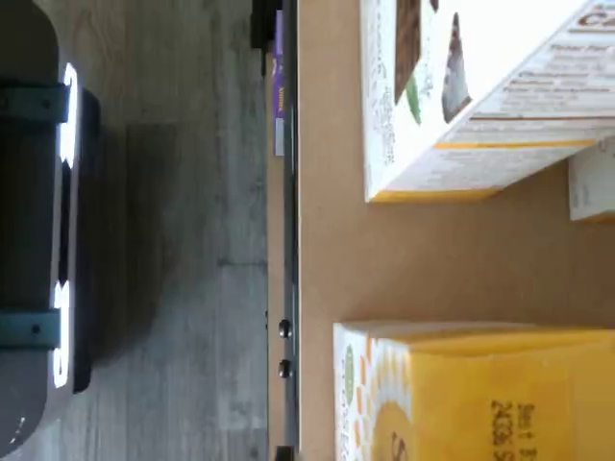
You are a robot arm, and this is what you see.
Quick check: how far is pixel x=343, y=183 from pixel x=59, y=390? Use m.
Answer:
About 0.528 m apart.
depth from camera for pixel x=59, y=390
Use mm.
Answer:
Around 649 mm.
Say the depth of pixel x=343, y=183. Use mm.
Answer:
257 mm from the camera.
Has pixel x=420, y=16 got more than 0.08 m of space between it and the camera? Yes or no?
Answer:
yes
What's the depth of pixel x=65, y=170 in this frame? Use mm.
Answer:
Pixel x=65, y=170 sits about 670 mm away.
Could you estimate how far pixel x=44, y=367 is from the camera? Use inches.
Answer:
It's about 24.0 in away.
